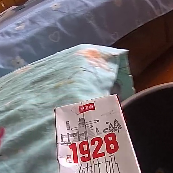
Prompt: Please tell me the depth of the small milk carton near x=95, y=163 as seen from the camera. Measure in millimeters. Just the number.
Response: 101

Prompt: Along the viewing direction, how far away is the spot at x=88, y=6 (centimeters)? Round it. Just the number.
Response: 71

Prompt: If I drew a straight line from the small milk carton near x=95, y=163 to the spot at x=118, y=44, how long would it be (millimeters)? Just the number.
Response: 766

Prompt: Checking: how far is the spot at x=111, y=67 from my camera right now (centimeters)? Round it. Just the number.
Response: 37

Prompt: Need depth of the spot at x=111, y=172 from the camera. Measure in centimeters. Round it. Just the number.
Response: 9

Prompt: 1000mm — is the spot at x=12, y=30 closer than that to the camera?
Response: yes

